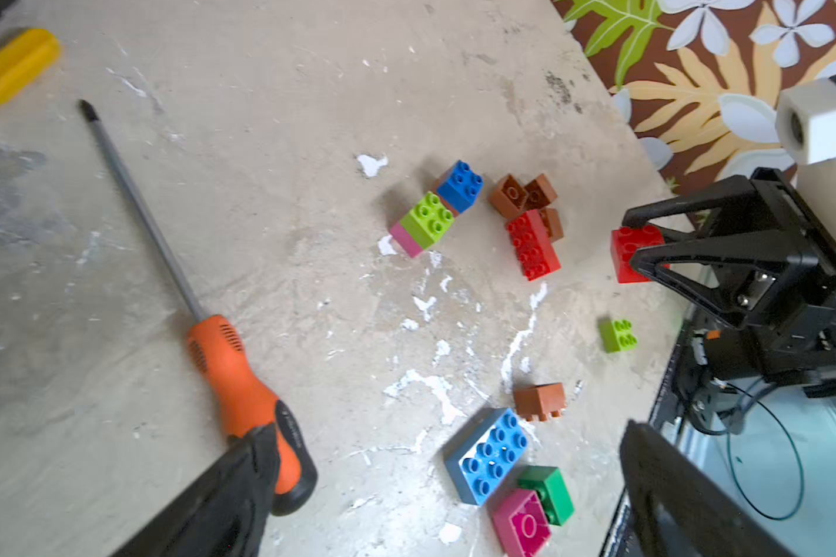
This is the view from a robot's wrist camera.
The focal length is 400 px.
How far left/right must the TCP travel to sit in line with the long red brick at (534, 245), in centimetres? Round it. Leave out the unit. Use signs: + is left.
-8

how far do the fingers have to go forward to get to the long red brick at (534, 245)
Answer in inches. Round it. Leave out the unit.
11

